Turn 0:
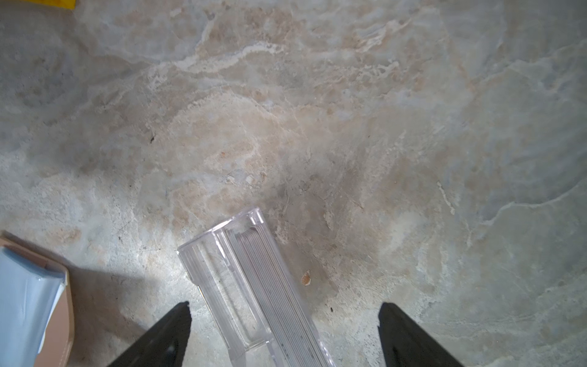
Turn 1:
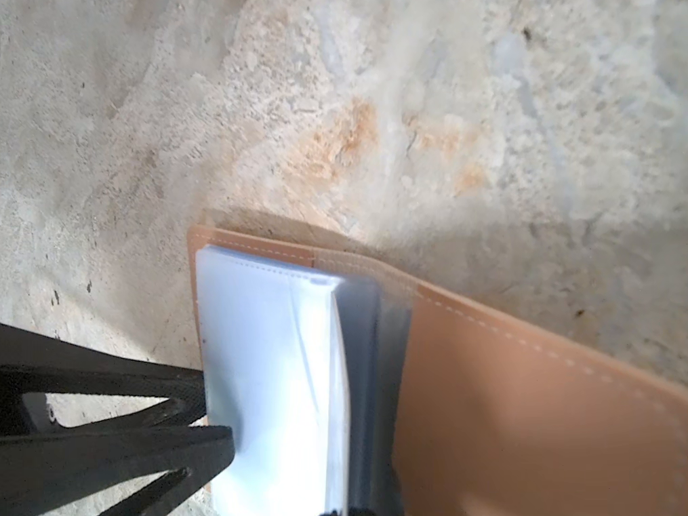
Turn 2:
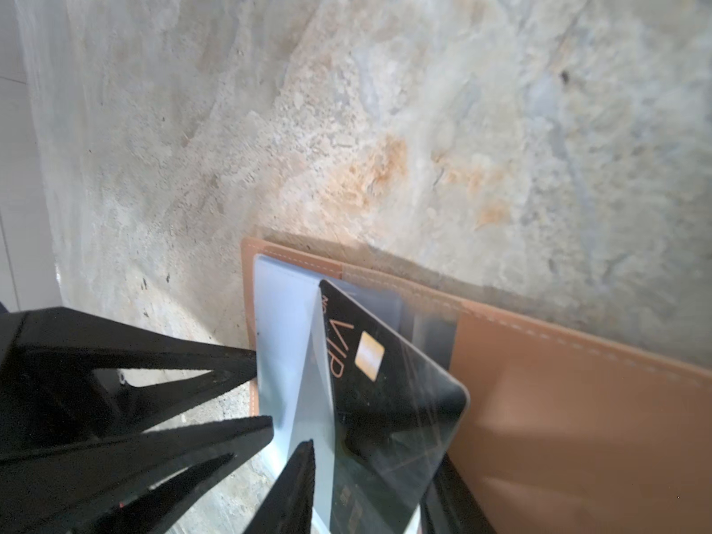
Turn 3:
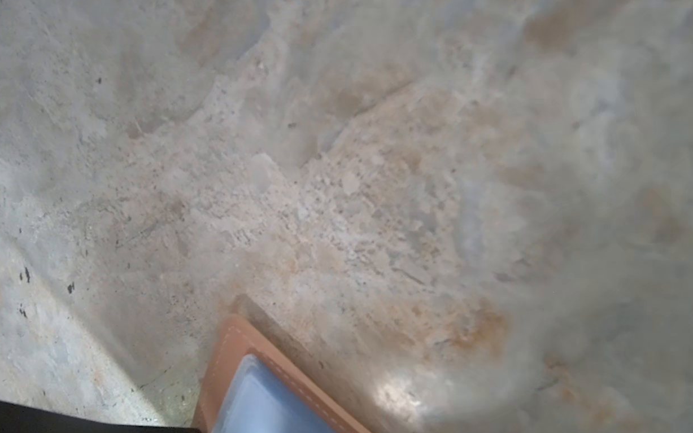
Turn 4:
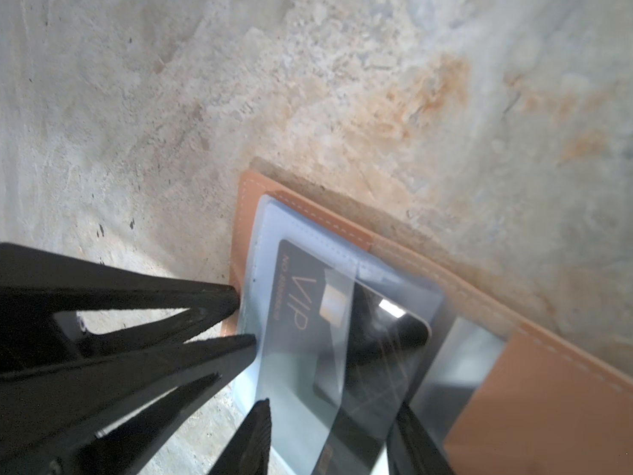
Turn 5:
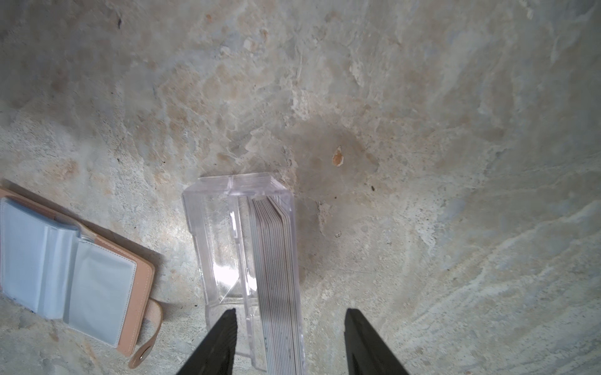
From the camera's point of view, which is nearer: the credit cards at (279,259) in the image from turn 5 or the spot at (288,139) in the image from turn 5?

credit cards at (279,259) in the image from turn 5

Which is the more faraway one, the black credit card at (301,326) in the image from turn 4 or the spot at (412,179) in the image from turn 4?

black credit card at (301,326) in the image from turn 4

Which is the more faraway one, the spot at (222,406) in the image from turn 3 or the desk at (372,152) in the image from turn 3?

spot at (222,406) in the image from turn 3

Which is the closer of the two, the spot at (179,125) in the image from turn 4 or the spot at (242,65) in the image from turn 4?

spot at (242,65) in the image from turn 4

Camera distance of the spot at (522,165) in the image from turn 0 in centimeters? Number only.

16.2

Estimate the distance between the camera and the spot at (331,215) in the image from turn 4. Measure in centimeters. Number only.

10.3

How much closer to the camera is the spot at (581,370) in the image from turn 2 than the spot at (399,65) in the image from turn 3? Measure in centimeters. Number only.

3.1

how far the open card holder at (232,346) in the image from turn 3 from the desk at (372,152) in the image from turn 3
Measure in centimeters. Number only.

8.0

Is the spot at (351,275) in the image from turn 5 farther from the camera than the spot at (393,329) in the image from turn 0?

yes

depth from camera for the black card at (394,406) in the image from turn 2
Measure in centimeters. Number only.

8.0

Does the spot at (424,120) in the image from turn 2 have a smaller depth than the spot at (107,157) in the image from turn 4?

yes

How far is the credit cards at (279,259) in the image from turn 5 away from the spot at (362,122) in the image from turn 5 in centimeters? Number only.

10.6

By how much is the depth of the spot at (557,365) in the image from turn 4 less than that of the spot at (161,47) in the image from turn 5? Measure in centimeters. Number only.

8.2

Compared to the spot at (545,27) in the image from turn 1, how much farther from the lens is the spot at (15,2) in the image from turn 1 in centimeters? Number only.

16.4

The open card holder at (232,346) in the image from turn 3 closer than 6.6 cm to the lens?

no

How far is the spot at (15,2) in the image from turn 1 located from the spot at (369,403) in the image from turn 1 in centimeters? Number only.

28.5

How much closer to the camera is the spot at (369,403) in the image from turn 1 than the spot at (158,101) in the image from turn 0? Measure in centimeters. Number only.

6.0

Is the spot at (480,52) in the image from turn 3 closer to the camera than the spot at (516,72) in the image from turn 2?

no

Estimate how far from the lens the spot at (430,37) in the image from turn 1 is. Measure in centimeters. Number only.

11.0

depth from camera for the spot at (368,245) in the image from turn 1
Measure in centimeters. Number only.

12.9

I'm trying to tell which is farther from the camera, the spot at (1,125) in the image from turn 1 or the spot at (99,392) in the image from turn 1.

spot at (1,125) in the image from turn 1

